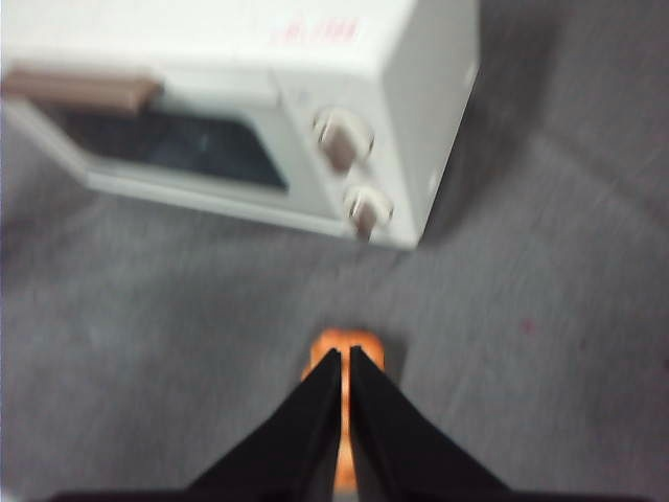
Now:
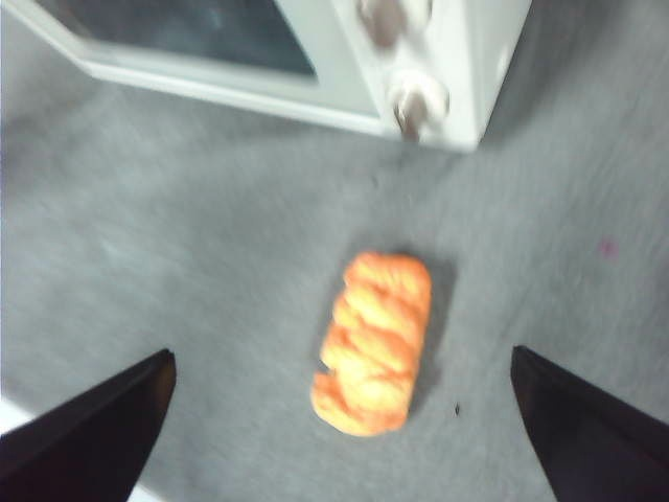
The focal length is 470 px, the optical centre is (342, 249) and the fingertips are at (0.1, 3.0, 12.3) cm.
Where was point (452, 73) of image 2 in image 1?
[391, 188]
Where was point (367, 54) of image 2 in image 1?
[328, 174]
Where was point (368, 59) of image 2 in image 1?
[329, 177]
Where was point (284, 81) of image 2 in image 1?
[261, 191]
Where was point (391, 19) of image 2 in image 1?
[345, 150]
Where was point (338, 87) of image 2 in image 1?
[304, 197]
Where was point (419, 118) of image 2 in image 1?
[369, 222]
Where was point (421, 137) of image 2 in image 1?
[371, 236]
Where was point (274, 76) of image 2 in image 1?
[252, 188]
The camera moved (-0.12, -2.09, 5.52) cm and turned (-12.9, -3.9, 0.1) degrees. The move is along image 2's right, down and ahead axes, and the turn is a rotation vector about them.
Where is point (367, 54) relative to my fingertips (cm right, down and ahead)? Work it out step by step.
Match in image 1: (328, 174)
Lens distortion: small
With the camera's turn undone = (328, 174) rotated by (12.9, 3.9, -0.1) degrees = (360, 59)
Shift in x = 360 - 367 = -7 px, too small to triangulate
Depth by eye ~ 24.6 cm
Right of the camera = (x - centre x) * depth / focal length = (367 - 342) * 24.6 / 470 = 1.3 cm
Down from the camera = (y - centre y) * depth / focal length = (54 - 249) * 24.6 / 470 = -10.2 cm
Offset = (right, down, depth) - fingertips = (1.3, -10.2, 24.6) - (0.1, 3.0, 12.3) = (1.2, -13.2, 12.3) cm
Is that point where the fingertips would close? no
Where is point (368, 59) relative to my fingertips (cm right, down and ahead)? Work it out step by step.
Match in image 1: (329, 177)
Lens distortion: small
With the camera's turn undone = (329, 177) rotated by (12.9, 3.9, -0.1) degrees = (361, 63)
Shift in x = 361 - 368 = -7 px, too small to triangulate
Depth by eye ~ 25.1 cm
Right of the camera = (x - centre x) * depth / focal length = (368 - 342) * 25.1 / 470 = 1.4 cm
Down from the camera = (y - centre y) * depth / focal length = (59 - 249) * 25.1 / 470 = -10.1 cm
Offset = (right, down, depth) - fingertips = (1.4, -10.1, 25.1) - (0.1, 3.0, 12.3) = (1.3, -13.1, 12.8) cm
Is that point where the fingertips would close? no
